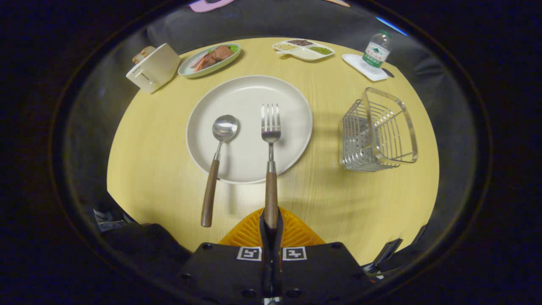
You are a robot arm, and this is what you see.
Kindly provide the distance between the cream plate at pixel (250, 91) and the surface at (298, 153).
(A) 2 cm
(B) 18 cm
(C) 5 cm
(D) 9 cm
(B) 18 cm
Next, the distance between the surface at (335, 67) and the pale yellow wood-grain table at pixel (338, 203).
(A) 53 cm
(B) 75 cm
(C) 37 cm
(C) 37 cm
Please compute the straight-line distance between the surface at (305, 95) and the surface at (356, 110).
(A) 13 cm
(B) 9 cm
(A) 13 cm
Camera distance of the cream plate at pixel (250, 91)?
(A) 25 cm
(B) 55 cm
(A) 25 cm
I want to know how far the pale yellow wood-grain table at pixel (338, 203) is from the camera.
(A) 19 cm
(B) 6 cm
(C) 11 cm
(A) 19 cm
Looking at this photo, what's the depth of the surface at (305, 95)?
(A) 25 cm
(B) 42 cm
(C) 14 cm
(A) 25 cm
